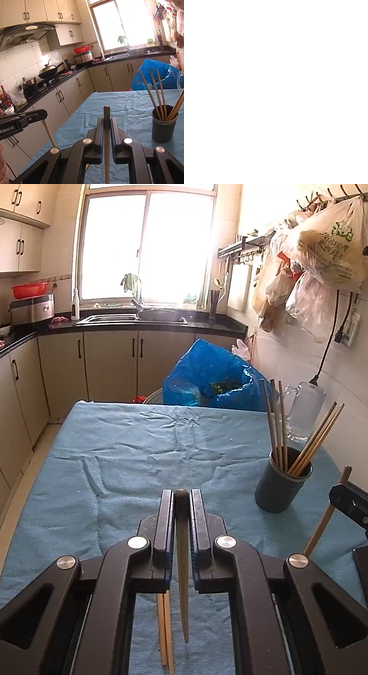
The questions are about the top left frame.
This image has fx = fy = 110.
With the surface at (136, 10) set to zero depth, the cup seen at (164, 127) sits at -1.2 meters.
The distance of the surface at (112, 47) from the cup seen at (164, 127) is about 2.1 meters.
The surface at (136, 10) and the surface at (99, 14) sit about 0.8 meters from each other.
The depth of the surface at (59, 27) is 1.5 meters.
